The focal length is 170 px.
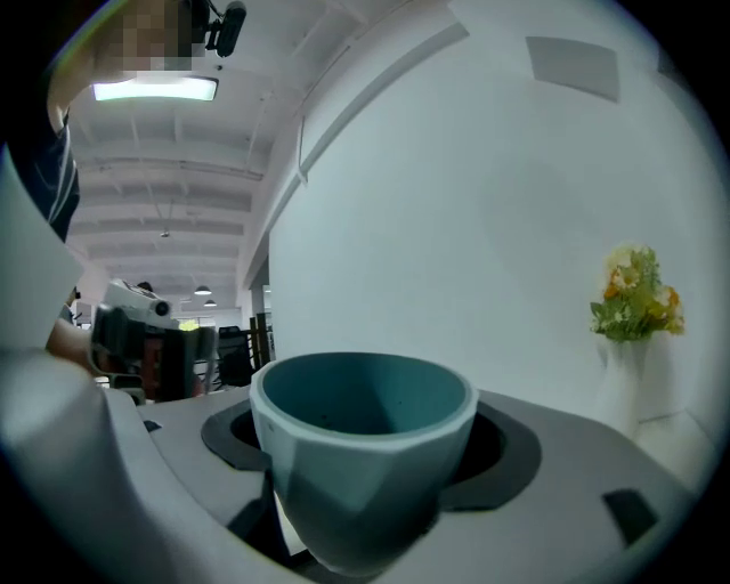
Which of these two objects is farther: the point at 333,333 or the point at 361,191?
the point at 333,333

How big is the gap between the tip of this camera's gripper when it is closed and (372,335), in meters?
0.508

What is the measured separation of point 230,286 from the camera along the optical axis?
5.499m

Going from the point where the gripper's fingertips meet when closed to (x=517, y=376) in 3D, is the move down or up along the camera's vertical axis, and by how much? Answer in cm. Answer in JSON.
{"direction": "down", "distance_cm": 13.0}

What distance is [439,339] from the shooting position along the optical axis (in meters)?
0.426

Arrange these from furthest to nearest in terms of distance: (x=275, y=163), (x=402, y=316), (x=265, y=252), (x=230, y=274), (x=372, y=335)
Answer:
(x=230, y=274) → (x=265, y=252) → (x=275, y=163) → (x=372, y=335) → (x=402, y=316)

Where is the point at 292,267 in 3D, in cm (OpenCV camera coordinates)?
(-52.0, -18.4, 116.2)

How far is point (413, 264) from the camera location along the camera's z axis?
18.97 inches

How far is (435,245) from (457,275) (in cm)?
10.1

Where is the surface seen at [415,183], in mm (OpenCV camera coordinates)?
(151, -335, 460)

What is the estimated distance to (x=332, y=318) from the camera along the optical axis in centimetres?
79.1

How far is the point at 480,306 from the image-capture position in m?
0.352

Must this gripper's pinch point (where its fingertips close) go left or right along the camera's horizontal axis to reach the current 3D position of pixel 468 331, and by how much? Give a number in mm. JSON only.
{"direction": "right", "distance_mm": 252}

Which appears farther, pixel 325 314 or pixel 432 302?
pixel 325 314

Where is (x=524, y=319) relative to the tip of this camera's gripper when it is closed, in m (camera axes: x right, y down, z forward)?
(0.337, 0.003, 0.177)

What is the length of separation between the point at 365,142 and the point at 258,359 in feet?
10.100

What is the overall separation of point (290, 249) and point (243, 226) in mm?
4016

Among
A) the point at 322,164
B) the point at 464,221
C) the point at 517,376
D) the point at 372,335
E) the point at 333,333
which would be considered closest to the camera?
the point at 517,376

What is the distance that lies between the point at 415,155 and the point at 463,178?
0.193 m

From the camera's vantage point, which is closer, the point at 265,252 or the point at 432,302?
the point at 432,302

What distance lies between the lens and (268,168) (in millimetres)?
1867

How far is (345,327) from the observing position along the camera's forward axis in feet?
2.361

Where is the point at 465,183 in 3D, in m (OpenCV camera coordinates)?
(0.253, -0.280, 0.357)

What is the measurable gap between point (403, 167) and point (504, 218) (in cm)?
36.2

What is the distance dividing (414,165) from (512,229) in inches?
13.80

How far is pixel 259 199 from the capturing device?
215.6 centimetres

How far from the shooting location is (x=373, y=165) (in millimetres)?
582
